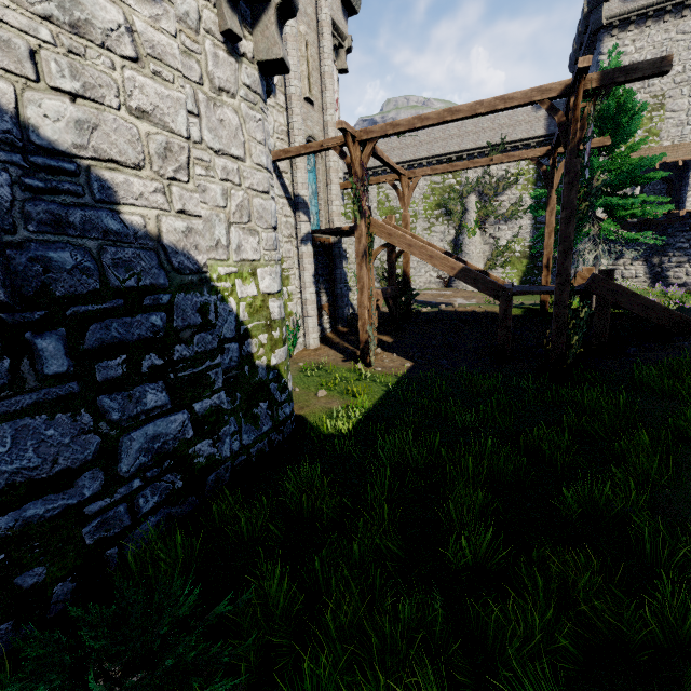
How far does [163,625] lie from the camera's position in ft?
9.09

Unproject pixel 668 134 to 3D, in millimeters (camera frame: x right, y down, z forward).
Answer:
(24291, -15856, 25953)

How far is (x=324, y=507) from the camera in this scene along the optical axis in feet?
15.4

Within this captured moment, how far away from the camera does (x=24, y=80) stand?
10.8 ft

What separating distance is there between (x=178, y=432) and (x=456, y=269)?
10261mm

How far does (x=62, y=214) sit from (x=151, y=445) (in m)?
2.94

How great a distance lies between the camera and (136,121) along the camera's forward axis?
4.28 meters

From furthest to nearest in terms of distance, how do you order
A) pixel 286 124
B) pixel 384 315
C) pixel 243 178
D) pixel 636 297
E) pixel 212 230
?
pixel 384 315 → pixel 286 124 → pixel 636 297 → pixel 243 178 → pixel 212 230

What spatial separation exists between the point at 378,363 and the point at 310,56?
1322 centimetres

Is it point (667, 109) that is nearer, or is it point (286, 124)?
point (286, 124)

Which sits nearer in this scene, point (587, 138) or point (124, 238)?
point (124, 238)

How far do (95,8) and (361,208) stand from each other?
8546 millimetres

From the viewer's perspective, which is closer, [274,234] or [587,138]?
[274,234]

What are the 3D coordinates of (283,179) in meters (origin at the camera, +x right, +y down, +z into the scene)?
(-2.44, -6.52, 13.59)

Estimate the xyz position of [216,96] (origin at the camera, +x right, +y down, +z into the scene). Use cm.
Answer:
(-201, -387, 538)

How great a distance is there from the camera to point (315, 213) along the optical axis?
16203mm

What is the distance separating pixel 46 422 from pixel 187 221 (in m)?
3.06

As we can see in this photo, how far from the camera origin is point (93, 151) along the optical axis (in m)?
3.87

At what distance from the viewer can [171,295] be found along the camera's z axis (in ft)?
15.8

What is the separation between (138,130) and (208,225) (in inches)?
55.5

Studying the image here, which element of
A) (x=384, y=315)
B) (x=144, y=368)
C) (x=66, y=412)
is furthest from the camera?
(x=384, y=315)

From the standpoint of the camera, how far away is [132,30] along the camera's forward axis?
4.18 metres

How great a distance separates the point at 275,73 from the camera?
6.47 m
